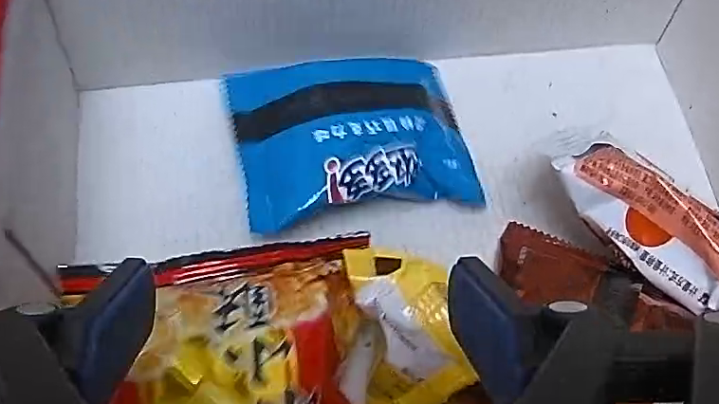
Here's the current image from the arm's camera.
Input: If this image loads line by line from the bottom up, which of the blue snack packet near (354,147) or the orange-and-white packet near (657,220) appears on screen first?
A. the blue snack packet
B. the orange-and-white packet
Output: B. the orange-and-white packet
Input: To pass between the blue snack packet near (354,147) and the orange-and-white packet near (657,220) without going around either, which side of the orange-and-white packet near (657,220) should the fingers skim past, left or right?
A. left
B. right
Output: A. left
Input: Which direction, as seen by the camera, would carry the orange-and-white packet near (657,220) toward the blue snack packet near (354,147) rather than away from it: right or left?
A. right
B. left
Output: B. left
